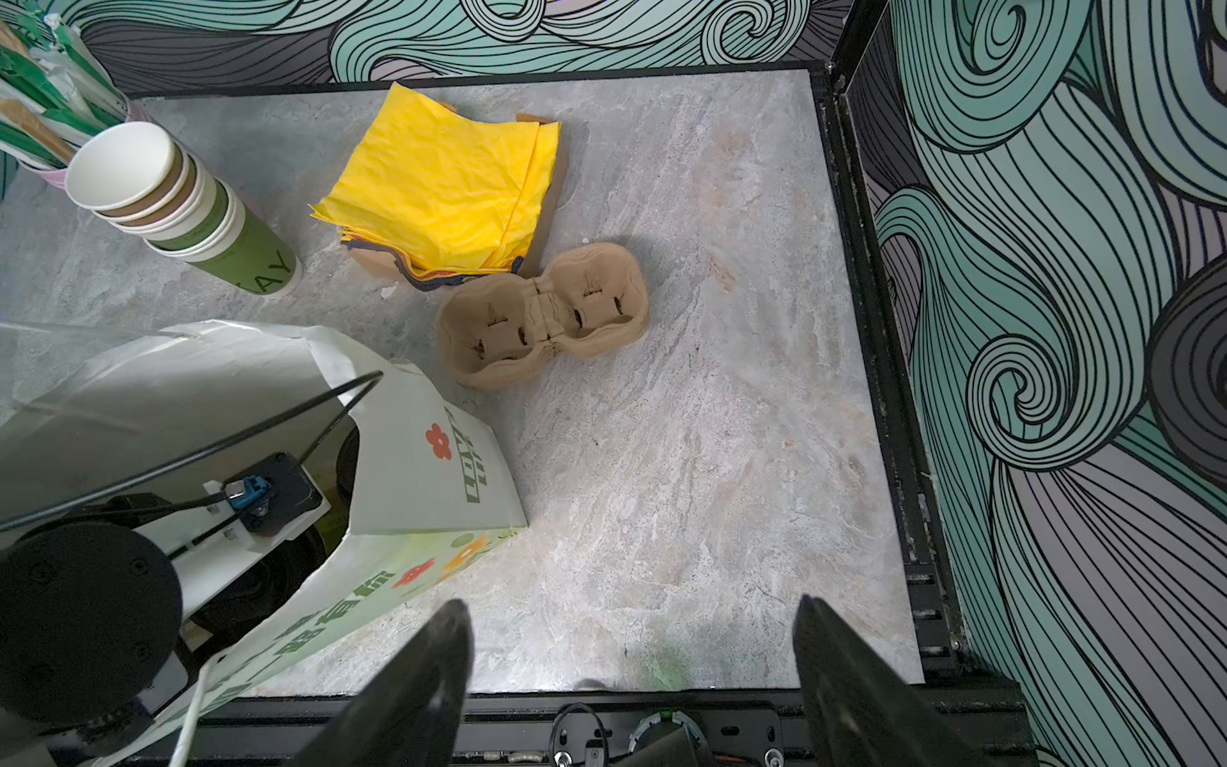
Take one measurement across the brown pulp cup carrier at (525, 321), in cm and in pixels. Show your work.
True size ≈ 21.9 cm
Opposite edges: (439, 350), (643, 282)
Apparent size = √((643 − 439)² + (350 − 282)²) = 215 px
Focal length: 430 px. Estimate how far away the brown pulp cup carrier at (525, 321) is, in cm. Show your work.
Depth = focal length × true size / apparent size = 430 × 21.9 / 215 = 43.8 cm
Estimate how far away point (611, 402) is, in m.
0.481
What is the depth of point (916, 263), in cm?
50.0
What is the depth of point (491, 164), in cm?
52.7
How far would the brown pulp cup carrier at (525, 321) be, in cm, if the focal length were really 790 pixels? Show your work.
Depth = focal length × true size / apparent size = 790 × 21.9 / 215 = 80.5 cm
